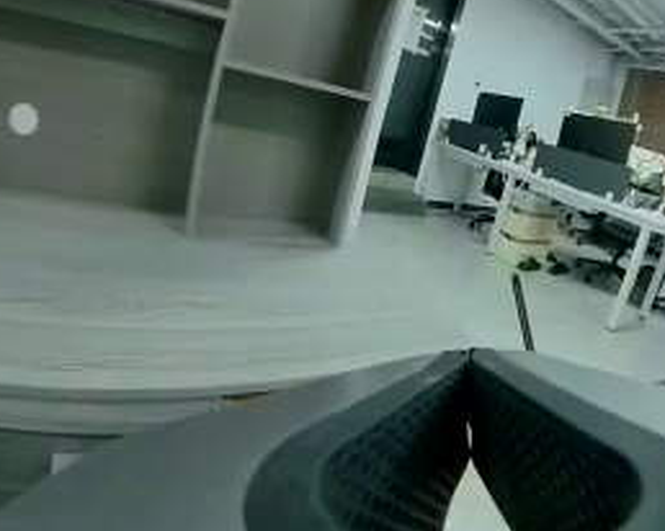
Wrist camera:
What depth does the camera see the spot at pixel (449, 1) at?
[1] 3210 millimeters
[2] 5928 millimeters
1

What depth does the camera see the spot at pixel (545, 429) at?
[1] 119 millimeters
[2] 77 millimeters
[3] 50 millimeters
2

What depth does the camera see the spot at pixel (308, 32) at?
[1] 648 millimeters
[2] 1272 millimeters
1

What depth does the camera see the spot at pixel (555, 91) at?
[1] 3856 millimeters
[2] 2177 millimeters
1

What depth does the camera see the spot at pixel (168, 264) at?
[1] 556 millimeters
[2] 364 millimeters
1

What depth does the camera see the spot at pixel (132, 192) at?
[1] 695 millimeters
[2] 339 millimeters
1

